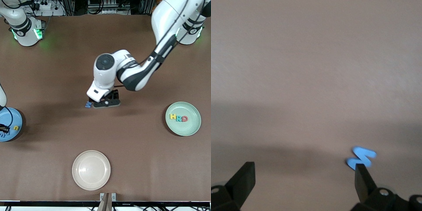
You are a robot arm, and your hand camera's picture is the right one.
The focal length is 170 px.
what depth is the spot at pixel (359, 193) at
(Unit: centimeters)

approx. 13.2 cm

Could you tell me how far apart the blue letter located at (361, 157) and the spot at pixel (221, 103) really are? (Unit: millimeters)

approx. 210 mm

